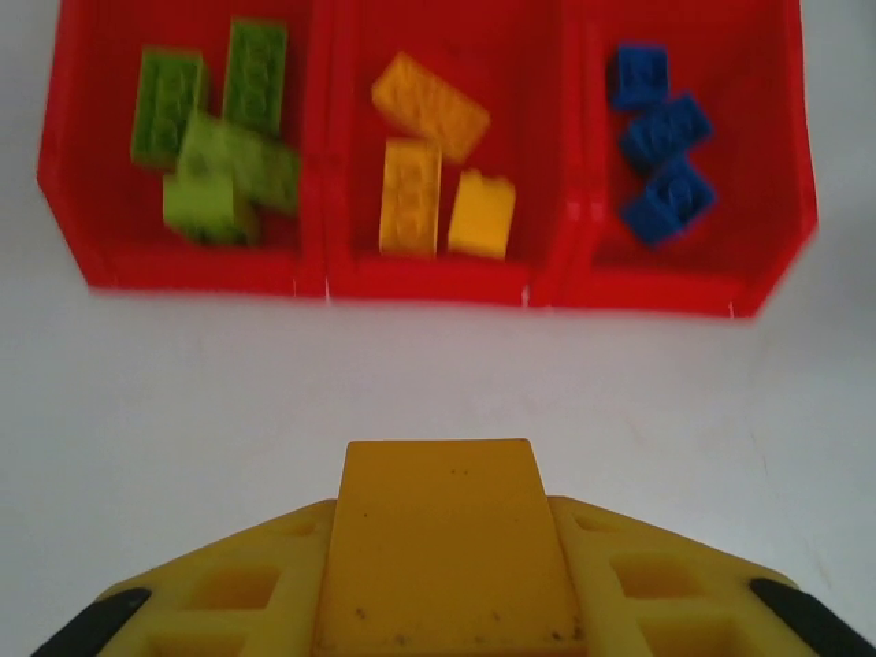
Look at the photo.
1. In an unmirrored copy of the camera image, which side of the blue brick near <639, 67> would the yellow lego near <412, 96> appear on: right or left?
left
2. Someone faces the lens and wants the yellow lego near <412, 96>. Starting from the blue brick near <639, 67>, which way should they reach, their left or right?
right
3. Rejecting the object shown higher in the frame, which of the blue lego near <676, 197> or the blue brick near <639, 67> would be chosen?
the blue lego
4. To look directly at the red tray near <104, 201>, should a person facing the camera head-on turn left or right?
right
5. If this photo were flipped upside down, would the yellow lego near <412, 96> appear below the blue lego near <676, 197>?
yes
